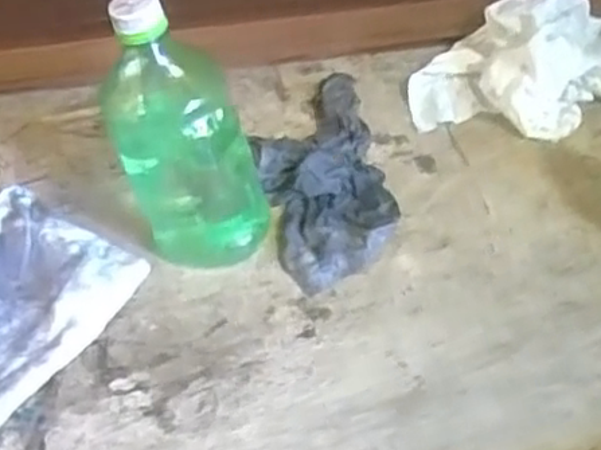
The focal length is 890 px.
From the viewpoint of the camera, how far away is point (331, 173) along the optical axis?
2.161ft

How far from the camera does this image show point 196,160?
560 millimetres

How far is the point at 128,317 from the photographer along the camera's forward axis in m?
0.596

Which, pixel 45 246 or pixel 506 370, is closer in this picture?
pixel 506 370

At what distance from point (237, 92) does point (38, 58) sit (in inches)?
6.49

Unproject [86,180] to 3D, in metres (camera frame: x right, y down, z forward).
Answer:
(-0.166, -0.035, 0.694)

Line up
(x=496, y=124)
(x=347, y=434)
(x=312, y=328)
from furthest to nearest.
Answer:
(x=496, y=124) → (x=312, y=328) → (x=347, y=434)

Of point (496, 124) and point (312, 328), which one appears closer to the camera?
point (312, 328)

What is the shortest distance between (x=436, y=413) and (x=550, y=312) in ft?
0.376

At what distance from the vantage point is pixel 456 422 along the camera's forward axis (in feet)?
1.787

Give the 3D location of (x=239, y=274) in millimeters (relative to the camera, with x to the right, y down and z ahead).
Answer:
(-42, 34, 621)

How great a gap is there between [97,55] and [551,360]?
1.411 feet

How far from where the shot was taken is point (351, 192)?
662 mm

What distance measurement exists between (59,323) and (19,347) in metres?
0.029

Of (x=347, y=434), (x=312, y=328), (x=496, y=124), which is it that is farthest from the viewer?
(x=496, y=124)

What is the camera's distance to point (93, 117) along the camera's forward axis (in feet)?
2.427

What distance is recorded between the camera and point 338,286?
614 mm

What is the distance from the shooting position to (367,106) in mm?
740

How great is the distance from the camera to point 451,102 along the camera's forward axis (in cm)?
73.7

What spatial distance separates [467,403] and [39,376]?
26.8 centimetres

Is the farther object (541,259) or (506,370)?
(541,259)

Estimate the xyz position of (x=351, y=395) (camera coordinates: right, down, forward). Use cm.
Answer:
(3.2, 10.6, 55.6)

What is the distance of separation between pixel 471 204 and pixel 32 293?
12.68 inches
